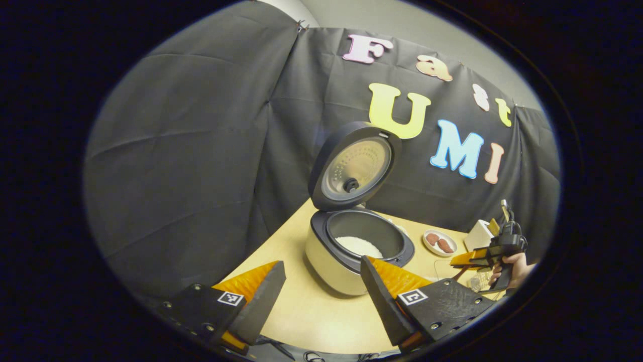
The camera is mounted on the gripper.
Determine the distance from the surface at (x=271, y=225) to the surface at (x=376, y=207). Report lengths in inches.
28.4 inches.
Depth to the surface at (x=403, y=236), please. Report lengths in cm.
37.7 centimetres.
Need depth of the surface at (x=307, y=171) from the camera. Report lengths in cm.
91.1 centimetres.
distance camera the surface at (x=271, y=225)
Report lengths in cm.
106.3 centimetres.
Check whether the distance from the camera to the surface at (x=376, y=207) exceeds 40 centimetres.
Yep.
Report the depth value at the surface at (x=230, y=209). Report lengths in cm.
73.0 centimetres.
